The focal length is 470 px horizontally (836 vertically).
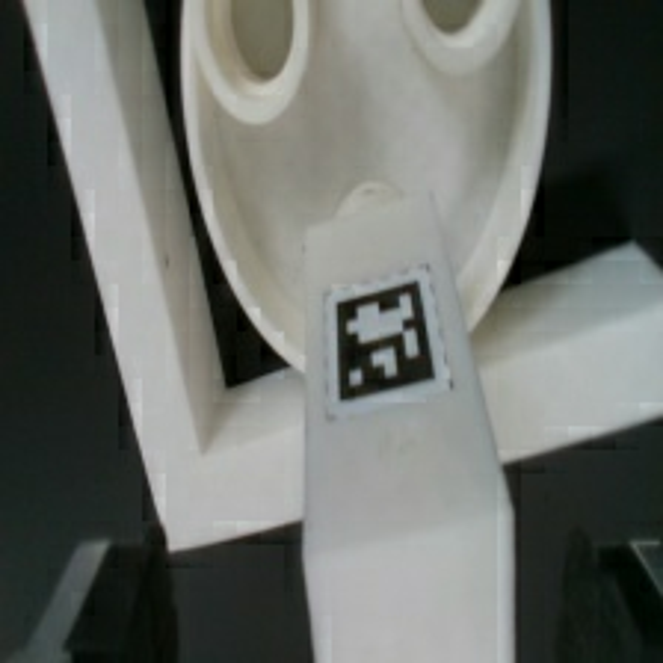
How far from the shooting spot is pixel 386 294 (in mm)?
109

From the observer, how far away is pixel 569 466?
184mm

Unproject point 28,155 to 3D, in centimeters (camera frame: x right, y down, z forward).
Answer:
(-11.3, -3.5, 17.1)

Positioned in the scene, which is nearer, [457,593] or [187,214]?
[457,593]

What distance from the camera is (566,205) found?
0.163 meters

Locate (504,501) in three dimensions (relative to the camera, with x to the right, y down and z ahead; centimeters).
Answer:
(2.8, 1.6, 7.8)

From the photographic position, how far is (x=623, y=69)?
15.3 cm

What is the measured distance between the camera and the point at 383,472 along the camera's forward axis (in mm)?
84

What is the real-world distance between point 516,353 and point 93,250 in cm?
13.2

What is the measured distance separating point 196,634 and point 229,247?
0.400ft

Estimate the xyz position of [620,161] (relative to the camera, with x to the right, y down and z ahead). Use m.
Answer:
(0.096, -0.031, 0.159)

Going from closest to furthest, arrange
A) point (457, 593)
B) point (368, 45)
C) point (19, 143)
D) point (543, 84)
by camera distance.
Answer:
point (457, 593), point (543, 84), point (368, 45), point (19, 143)

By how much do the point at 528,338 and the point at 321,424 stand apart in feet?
0.272

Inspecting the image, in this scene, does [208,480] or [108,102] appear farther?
[208,480]

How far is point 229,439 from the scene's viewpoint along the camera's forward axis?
163mm

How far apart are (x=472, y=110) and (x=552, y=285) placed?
0.149 feet

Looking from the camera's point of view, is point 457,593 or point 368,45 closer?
point 457,593

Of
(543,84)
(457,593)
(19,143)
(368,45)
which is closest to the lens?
(457,593)

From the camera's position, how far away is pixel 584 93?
0.510 ft

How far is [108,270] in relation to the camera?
0.147 meters

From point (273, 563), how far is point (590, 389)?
0.129 meters

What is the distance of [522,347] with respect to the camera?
0.144 meters

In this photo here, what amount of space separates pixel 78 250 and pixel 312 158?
0.094 meters
